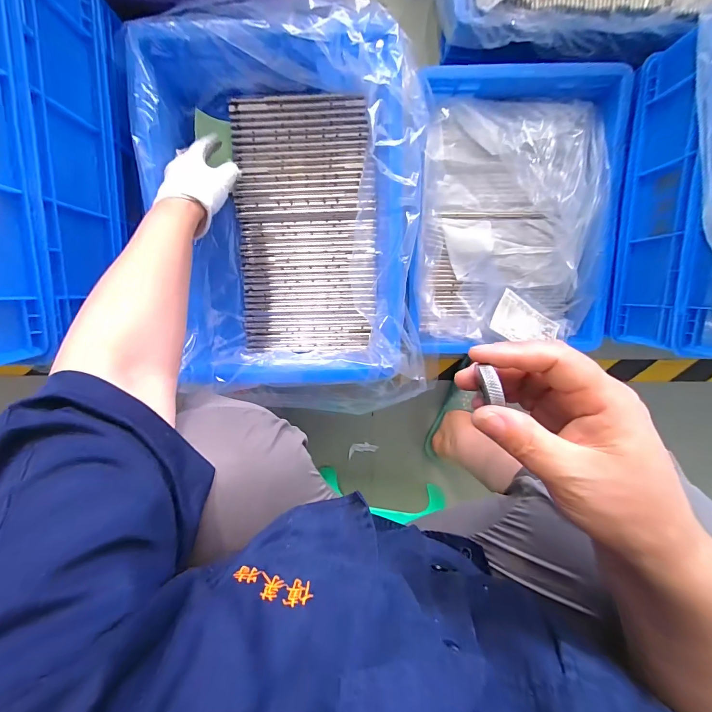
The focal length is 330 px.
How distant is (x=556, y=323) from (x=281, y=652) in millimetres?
571

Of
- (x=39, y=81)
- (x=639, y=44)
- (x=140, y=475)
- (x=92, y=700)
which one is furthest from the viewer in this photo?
(x=639, y=44)

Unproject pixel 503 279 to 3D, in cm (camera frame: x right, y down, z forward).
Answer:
(24.5, -13.0, 56.1)

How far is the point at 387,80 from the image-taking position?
35.7 centimetres

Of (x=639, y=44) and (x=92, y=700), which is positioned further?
(x=639, y=44)

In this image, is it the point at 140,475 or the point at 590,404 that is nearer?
the point at 590,404

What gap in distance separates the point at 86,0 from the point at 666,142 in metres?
0.73

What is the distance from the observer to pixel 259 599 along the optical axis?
7.14 inches

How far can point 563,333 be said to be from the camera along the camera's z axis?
549 millimetres

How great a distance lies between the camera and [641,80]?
1.516 ft

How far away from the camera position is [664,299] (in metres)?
0.45

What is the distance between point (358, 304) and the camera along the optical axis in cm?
51.2

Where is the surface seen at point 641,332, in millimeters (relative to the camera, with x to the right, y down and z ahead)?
(412, -35, 491)

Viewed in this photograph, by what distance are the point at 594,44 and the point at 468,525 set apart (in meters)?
0.67

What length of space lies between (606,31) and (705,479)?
51.24 inches

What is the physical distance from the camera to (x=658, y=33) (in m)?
0.44

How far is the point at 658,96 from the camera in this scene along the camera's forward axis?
45.4 cm

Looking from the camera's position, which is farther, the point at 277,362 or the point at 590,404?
the point at 277,362

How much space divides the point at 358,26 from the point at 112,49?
287 millimetres

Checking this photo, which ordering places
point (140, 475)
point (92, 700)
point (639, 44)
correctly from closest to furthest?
1. point (92, 700)
2. point (140, 475)
3. point (639, 44)

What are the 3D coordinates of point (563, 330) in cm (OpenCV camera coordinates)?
(33.8, -4.4, 55.1)

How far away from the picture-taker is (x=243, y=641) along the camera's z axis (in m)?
0.16

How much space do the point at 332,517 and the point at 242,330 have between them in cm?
36.2
